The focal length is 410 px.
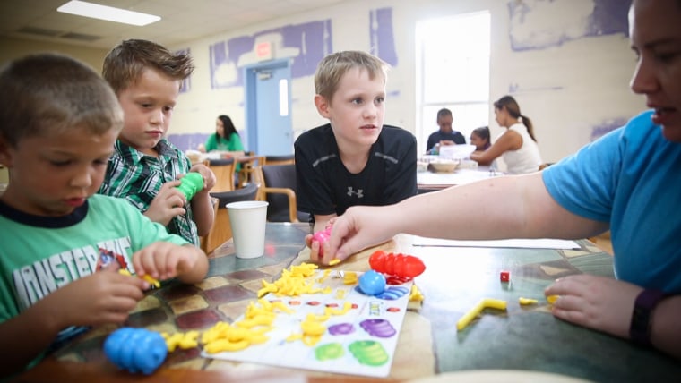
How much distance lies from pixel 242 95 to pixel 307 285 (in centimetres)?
746

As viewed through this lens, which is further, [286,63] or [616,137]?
[286,63]

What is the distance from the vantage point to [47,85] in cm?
78

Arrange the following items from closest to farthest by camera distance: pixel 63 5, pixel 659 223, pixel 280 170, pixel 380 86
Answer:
pixel 659 223, pixel 380 86, pixel 280 170, pixel 63 5

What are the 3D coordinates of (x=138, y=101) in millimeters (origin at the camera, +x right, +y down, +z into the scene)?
(-645, -287, 1308)

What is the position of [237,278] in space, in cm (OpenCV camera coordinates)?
(-23, 19, 91)

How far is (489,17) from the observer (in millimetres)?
5148

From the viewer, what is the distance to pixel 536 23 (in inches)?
190

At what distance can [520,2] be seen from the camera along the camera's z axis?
4883 millimetres

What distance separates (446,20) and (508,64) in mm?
1064

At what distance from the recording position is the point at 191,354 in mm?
587

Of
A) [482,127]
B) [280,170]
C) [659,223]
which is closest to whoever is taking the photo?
[659,223]

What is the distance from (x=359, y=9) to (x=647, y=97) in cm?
590

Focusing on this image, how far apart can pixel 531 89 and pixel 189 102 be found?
6832mm

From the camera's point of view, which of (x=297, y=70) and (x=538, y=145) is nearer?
(x=538, y=145)

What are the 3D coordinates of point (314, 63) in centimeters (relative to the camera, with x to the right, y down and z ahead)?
(-41, -206, 661)

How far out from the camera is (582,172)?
0.84 meters

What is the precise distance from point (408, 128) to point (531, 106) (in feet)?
5.36

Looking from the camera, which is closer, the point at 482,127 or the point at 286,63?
the point at 482,127

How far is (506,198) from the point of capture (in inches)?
35.4

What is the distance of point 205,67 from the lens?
27.6ft

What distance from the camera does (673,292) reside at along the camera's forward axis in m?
0.68

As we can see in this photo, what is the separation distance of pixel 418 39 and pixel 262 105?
10.7 feet
